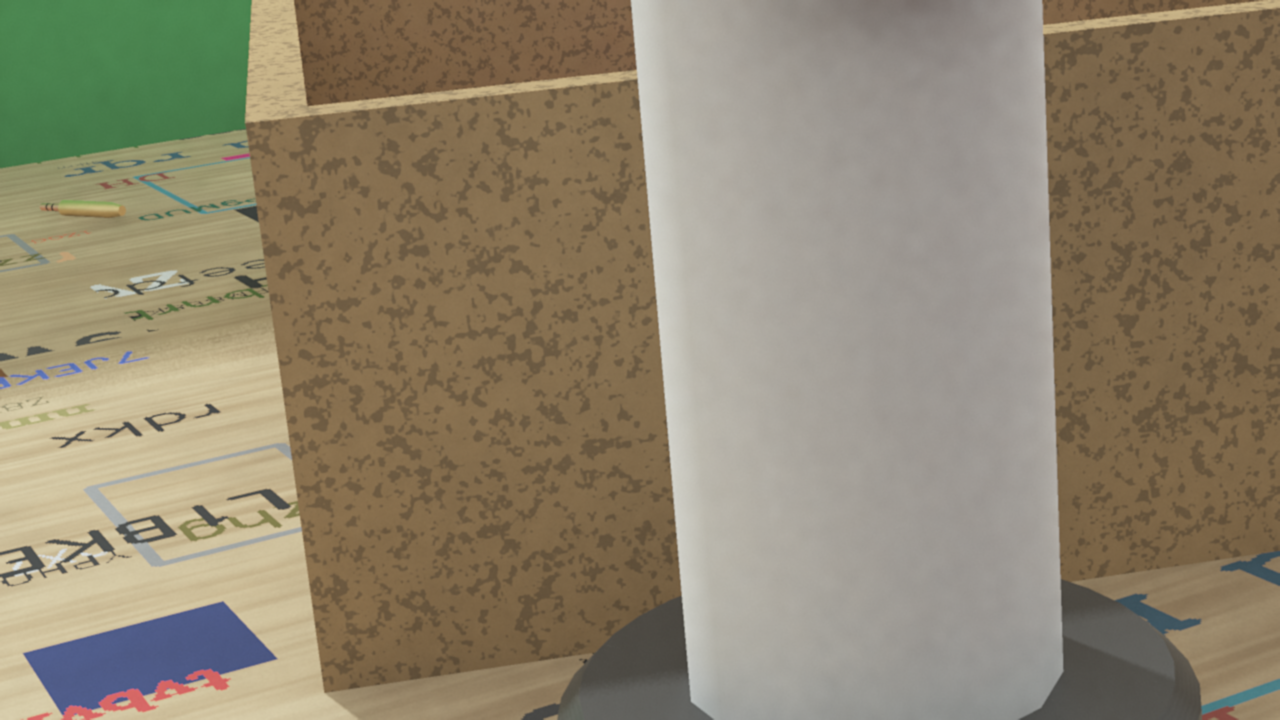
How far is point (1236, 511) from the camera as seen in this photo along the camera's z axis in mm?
466

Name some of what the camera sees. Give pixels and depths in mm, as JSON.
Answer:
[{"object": "plug", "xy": [85, 208], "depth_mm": 946}]

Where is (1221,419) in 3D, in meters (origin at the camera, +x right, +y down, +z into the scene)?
(0.126, 0.013, 0.459)

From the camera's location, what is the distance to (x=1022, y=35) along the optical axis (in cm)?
30.3

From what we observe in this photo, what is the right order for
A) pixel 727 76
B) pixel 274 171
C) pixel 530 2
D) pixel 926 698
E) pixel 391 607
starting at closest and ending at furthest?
pixel 727 76, pixel 926 698, pixel 274 171, pixel 391 607, pixel 530 2

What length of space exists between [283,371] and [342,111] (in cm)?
5.3

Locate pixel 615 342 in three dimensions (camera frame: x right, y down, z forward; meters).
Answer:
(-0.005, -0.004, 0.432)

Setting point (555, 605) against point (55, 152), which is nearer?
point (555, 605)

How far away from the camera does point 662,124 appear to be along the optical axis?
1.015 ft

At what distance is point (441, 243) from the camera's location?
0.42 meters

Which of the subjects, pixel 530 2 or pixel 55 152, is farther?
pixel 55 152

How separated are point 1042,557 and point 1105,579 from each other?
14.4 centimetres

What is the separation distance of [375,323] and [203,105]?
82.2 centimetres

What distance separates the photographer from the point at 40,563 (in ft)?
1.74

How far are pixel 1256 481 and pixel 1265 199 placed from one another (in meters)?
0.06

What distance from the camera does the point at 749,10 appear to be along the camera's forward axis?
0.954 feet

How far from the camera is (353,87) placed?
79.5 centimetres

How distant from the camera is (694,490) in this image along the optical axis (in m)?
0.33
